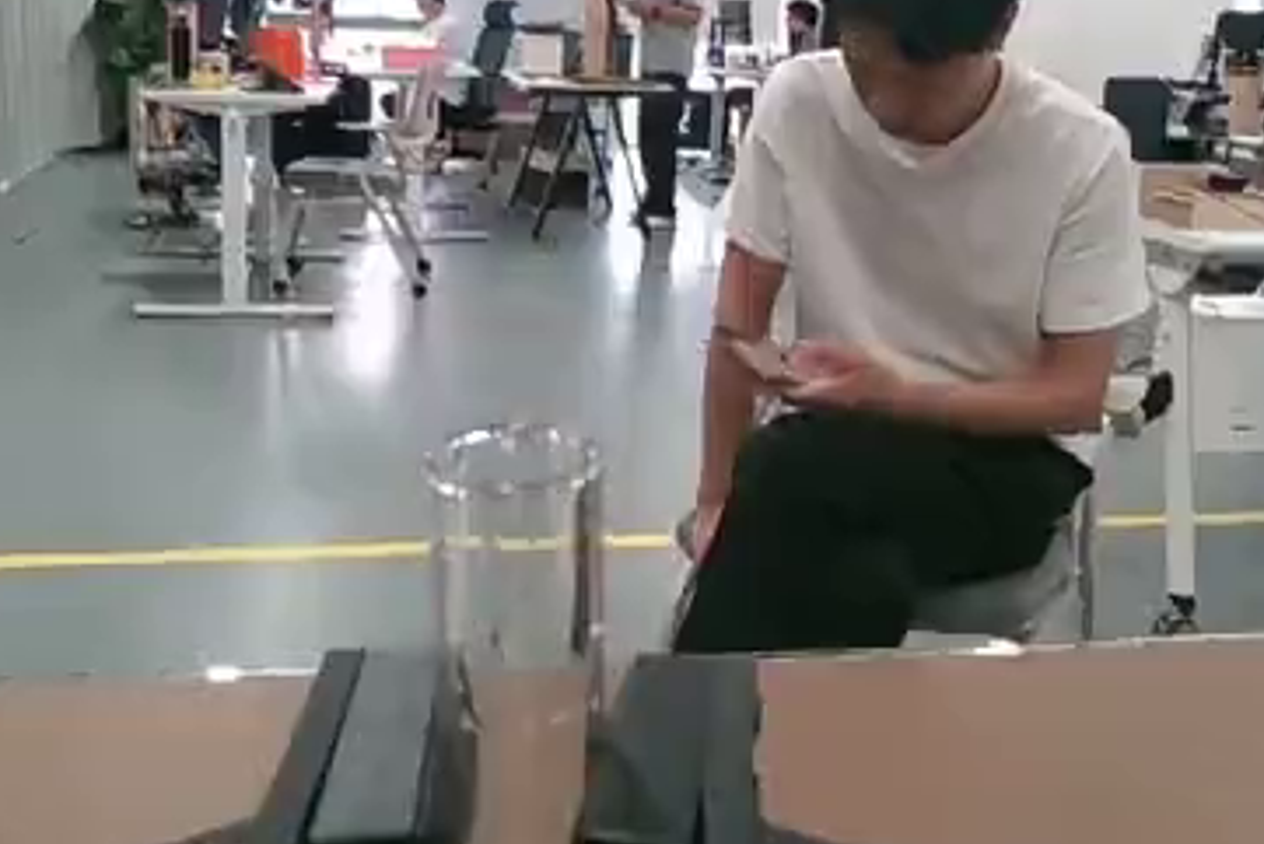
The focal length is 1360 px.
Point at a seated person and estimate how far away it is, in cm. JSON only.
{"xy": [912, 288], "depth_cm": 148.9}
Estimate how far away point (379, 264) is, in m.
5.298
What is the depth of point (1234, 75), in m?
4.440
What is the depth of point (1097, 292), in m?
1.448
